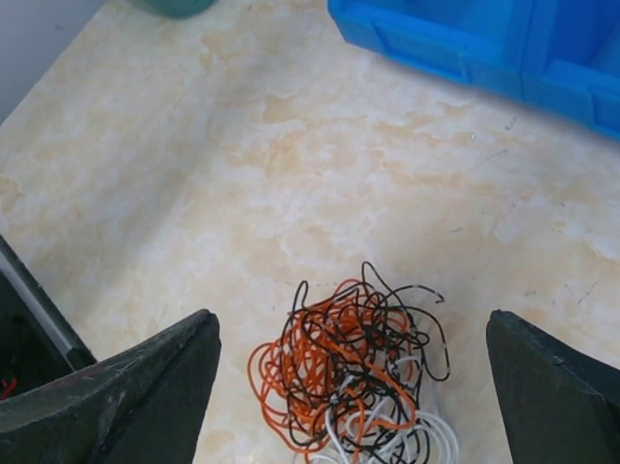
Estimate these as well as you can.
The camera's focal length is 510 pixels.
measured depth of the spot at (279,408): 12.7 in
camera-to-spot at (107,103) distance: 21.2 in
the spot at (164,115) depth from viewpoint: 19.4 in
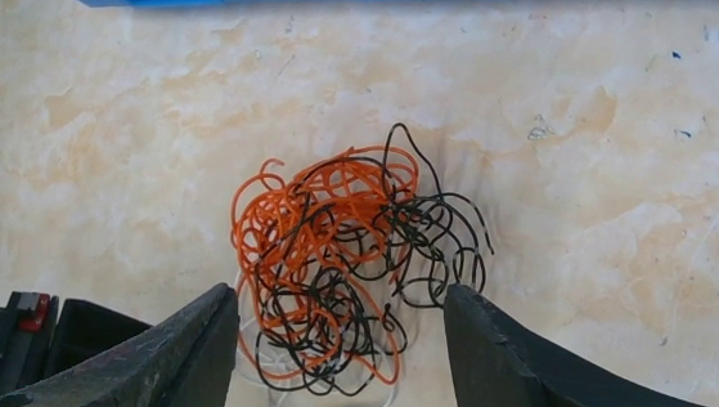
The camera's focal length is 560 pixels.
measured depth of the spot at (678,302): 8.6 in
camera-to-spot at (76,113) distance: 15.2 in
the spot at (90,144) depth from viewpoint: 14.8 in
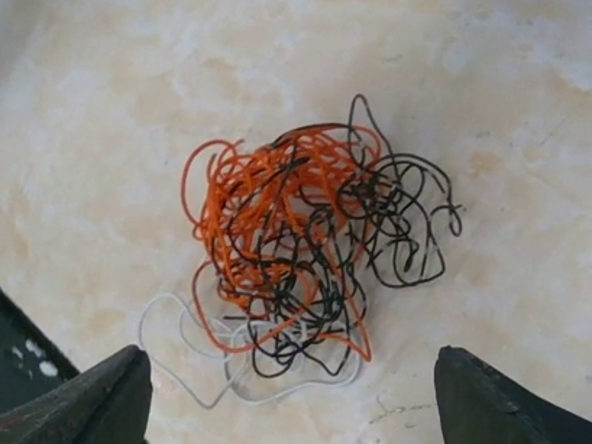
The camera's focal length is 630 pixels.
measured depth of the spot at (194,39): 14.3 in
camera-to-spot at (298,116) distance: 12.9 in
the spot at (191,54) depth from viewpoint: 14.3 in
